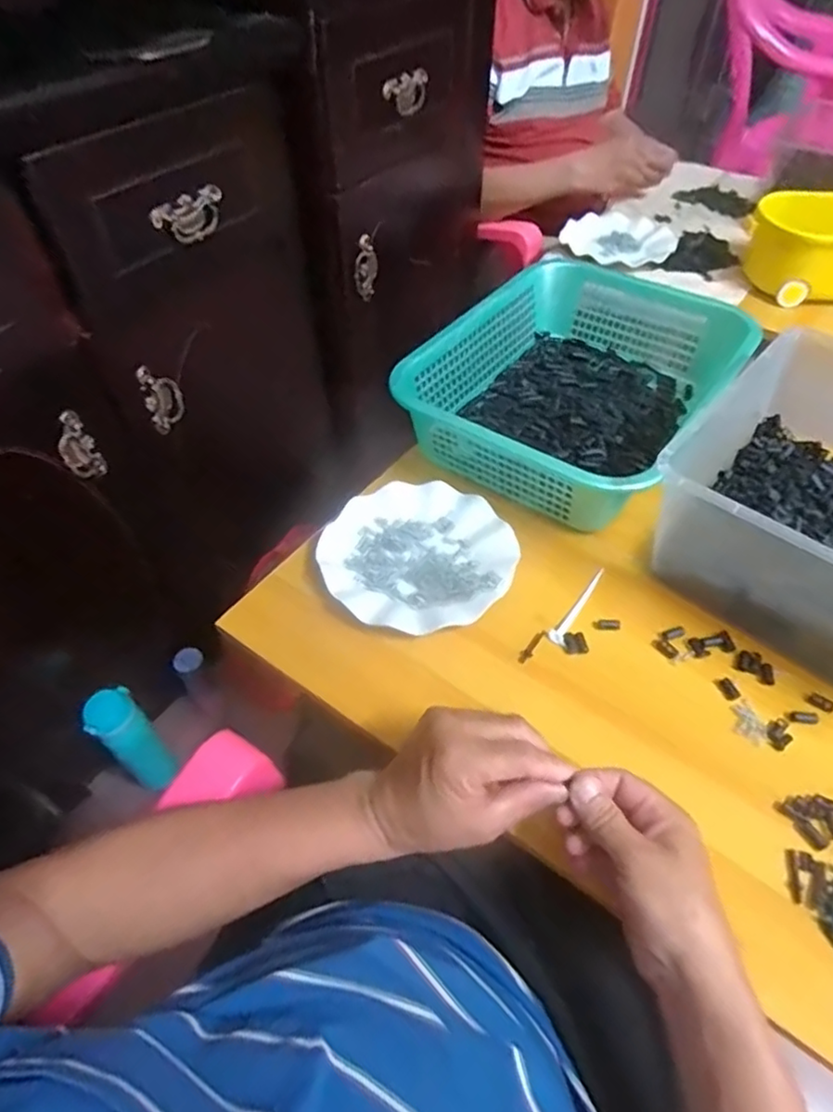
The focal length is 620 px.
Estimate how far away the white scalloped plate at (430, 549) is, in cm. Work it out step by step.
Edge pixels: (313, 555), (521, 555)
Real span ≈ 20.4 cm
Span in pixels = 521 − 313 = 208 px
Depth = focal length × real span ÷ span in pixels = 620 × 20.4 ÷ 208 = 60.8 cm
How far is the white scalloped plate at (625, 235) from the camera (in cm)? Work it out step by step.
Edge pixels: (566, 224), (673, 253)
Real span ≈ 18.8 cm
Span in pixels = √((673 − 566)² + (253 − 224)²) = 111 px
Depth = focal length × real span ÷ span in pixels = 620 × 18.8 ÷ 111 = 105.0 cm
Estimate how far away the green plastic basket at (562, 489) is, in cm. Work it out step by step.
Edge pixels: (391, 393), (760, 329)
Real span ≈ 44.0 cm
Span in pixels = √((760 − 391)² + (393 − 329)²) = 375 px
Depth = focal length × real span ÷ span in pixels = 620 × 44.0 ÷ 375 = 72.7 cm
